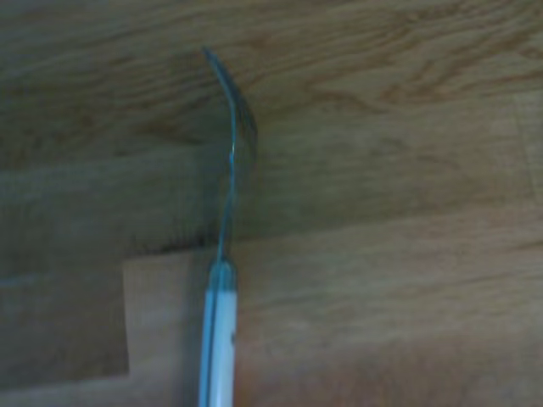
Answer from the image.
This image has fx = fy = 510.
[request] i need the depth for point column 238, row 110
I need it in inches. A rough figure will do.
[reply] 10
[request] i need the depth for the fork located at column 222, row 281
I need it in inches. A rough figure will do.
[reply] 9
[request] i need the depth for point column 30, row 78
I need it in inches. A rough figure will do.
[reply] 11
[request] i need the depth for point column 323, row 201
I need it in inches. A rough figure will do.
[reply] 10
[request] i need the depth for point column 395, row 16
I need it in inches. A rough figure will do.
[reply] 10
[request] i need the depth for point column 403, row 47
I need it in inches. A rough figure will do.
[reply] 10
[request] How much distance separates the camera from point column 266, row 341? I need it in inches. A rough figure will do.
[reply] 9
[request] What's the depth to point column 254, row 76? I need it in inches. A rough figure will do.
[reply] 10
